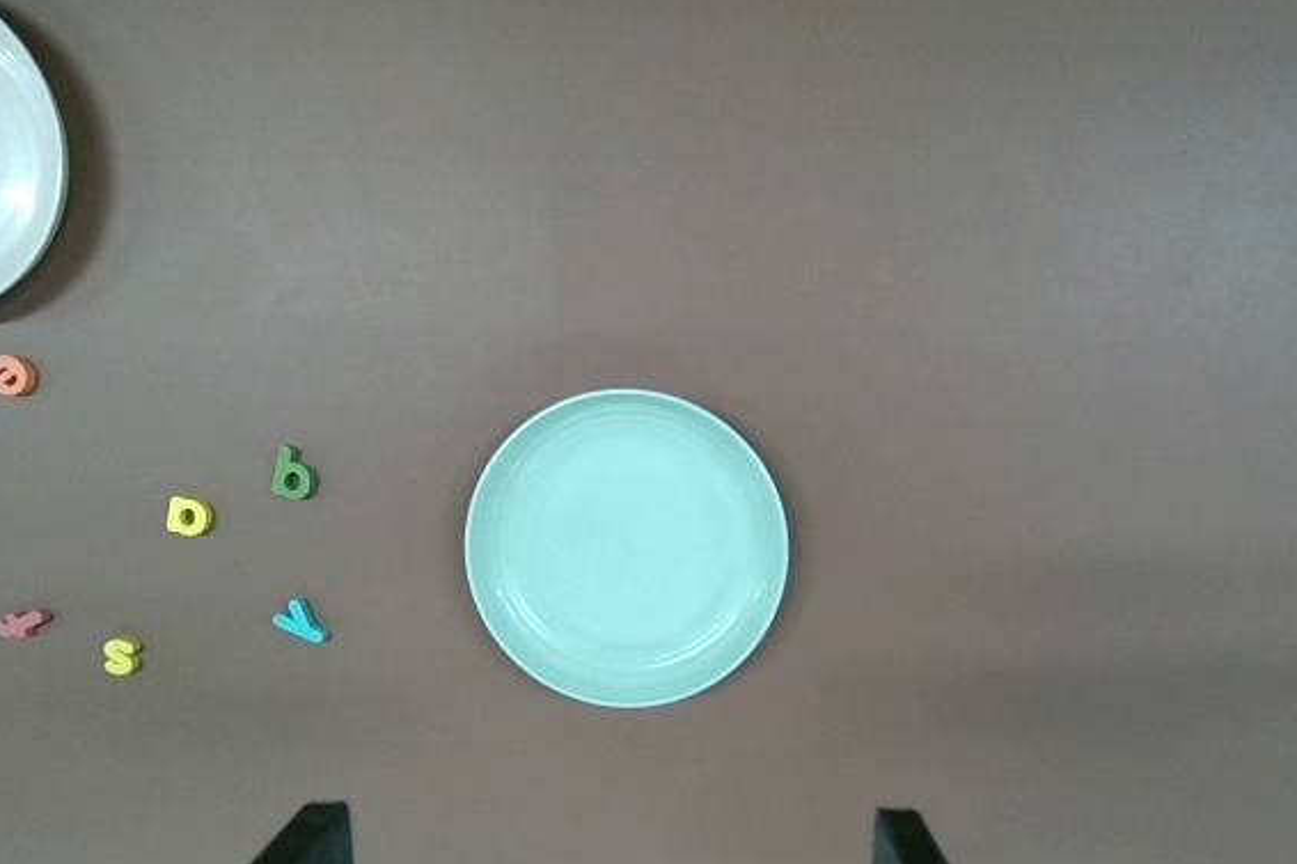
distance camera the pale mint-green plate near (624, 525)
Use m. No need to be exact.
0.56 metres.

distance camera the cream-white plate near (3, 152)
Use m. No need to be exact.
0.54 metres.

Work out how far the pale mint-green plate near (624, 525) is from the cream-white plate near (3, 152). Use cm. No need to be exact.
44 centimetres

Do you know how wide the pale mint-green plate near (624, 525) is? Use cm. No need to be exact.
Maybe 20 centimetres.

